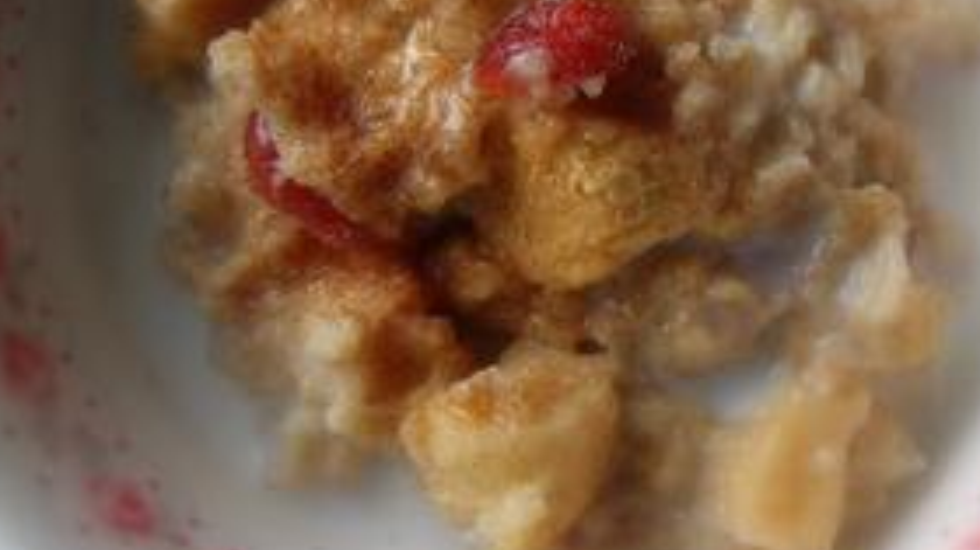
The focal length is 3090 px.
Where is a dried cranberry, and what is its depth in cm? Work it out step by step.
Position in the image: (558, 47)
Endpoints: (477, 71), (635, 29)
Span in pixels = √((635 - 477)² + (71 - 29)²) = 163 px
Real span ≈ 1.7 cm
Depth = focal length × real span / span in pixels = 3090 × 1.7 / 163 = 32.2 cm
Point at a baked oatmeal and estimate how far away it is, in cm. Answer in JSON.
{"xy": [561, 159], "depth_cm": 32.3}
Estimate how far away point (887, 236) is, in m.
0.333
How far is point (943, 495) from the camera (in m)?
0.327
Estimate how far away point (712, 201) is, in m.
0.329
